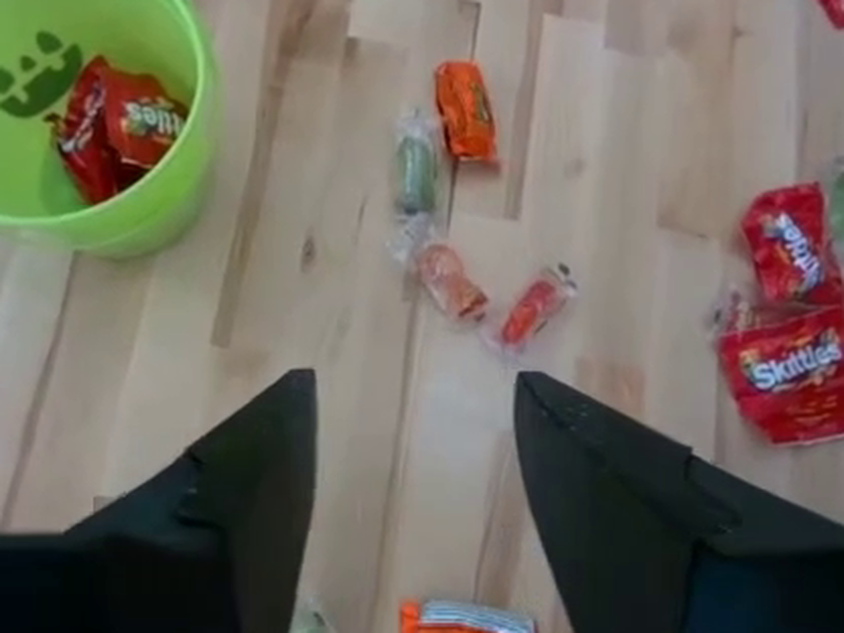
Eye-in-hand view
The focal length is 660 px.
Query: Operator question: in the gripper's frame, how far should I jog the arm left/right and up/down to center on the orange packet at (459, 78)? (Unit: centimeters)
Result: The sideways and vertical offset from the gripper's axis to the orange packet at (459, 78) is 5.3 centimeters to the right and 3.6 centimeters up.
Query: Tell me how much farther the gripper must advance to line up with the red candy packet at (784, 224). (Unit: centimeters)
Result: 29.6 centimeters.
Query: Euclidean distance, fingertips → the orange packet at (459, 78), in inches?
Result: About 13.9 inches straight-line.
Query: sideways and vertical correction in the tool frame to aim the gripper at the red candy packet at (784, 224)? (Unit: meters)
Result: Shift 0.252 meters to the right and 0.047 meters down.
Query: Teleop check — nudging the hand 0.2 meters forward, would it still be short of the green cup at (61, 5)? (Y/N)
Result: Y
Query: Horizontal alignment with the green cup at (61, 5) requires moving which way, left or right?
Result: My answer: left.
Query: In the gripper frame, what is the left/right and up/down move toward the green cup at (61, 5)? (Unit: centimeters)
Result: The alignment correction needed for the green cup at (61, 5) in the gripper frame is 17.2 centimeters to the left and 7.7 centimeters up.
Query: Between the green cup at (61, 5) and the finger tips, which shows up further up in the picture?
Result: In the picture, the green cup at (61, 5) appears further up.
